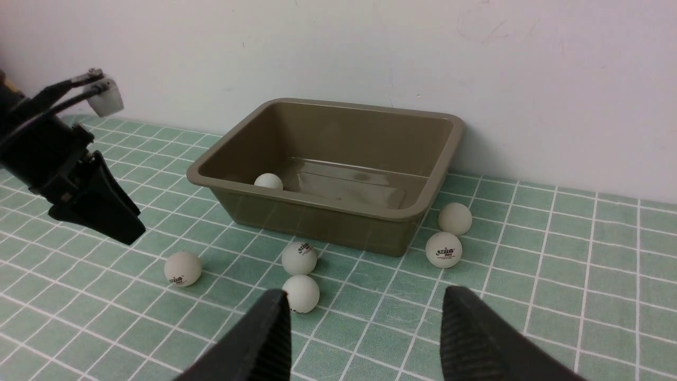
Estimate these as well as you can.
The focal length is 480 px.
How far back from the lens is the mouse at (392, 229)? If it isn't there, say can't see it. can't see it
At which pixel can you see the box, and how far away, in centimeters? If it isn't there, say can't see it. (317, 202), 51.2 centimetres
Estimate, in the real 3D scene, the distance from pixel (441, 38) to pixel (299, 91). approx. 23.6 centimetres
